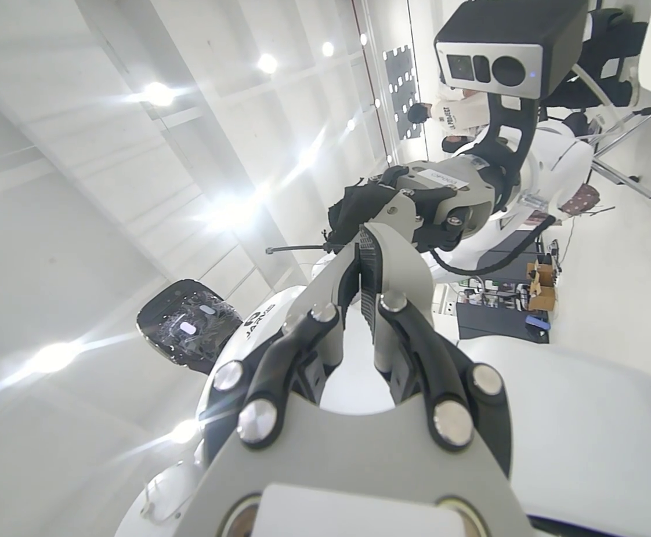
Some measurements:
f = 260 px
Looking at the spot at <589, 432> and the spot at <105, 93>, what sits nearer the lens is the spot at <589, 432>.
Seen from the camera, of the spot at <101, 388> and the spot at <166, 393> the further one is the spot at <166, 393>.
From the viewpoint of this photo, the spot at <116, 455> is 389 centimetres away.
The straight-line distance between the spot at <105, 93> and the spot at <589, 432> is 443 centimetres.
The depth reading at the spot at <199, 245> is 411 centimetres.
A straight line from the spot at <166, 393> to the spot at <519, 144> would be 495 centimetres long.
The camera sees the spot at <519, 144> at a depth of 17 centimetres.
